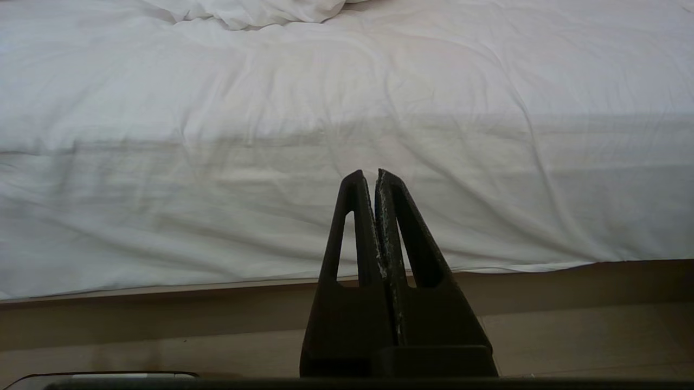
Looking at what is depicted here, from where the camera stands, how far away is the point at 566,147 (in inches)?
14.80

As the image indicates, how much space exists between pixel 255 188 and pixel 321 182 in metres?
0.07

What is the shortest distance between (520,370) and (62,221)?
0.83 metres

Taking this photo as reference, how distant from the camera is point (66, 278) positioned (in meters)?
0.46

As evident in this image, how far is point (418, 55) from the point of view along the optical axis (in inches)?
15.93

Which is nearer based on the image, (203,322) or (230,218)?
(230,218)

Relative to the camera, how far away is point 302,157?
0.38m

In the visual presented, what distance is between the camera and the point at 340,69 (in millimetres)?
390

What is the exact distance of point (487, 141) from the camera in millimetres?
372

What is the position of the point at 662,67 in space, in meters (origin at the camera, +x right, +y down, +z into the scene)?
(0.352, -0.145, 0.390)

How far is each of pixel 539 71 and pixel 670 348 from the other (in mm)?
743

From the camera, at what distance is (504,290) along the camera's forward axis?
0.81 metres

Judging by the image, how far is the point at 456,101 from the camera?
367 millimetres

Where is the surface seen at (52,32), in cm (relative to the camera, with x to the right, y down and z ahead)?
(-40.3, -22.4, 47.7)

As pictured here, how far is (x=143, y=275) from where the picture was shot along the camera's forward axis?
470 mm

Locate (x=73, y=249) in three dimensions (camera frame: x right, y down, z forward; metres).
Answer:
(-0.346, 0.068, 0.440)

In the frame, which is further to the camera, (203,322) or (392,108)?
(203,322)

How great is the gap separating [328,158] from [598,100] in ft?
0.97

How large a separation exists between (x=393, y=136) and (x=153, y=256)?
33.8cm

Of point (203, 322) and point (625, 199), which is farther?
point (203, 322)

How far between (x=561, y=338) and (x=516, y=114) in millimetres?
624
